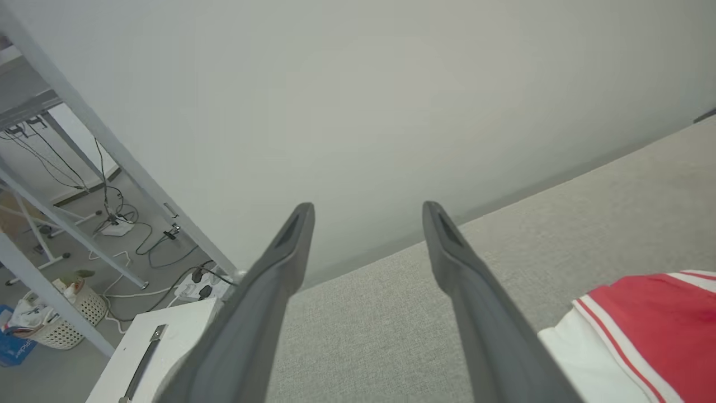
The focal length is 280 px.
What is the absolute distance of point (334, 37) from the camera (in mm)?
375

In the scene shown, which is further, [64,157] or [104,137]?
[64,157]

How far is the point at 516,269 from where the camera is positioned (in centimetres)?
28.5

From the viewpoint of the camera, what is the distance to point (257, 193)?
0.495m

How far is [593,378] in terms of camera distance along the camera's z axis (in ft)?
0.635

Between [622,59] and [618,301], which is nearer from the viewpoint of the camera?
[618,301]

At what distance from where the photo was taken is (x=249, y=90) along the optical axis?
39.4cm

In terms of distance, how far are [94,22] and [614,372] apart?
0.633 m

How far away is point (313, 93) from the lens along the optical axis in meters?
0.412

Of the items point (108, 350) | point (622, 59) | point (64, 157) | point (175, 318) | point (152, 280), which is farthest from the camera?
point (64, 157)

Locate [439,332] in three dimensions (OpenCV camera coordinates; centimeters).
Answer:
(7.9, 13.3, 25.8)

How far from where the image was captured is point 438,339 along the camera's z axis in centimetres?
25.4

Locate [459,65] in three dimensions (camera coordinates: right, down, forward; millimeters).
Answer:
(160, -200, 426)

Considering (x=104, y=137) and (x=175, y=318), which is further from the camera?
(x=175, y=318)

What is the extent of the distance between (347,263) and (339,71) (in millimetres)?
414

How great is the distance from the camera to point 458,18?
38.8cm

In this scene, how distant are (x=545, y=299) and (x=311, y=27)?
16.39 inches

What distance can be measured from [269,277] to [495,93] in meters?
0.507

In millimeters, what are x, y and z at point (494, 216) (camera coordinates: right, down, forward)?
(185, 32, 367)

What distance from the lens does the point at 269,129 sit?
43.2 centimetres

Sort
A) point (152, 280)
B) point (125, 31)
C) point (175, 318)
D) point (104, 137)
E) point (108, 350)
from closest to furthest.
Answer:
point (125, 31), point (104, 137), point (175, 318), point (108, 350), point (152, 280)

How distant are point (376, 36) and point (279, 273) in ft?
1.298

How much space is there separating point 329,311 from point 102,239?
6.181 feet
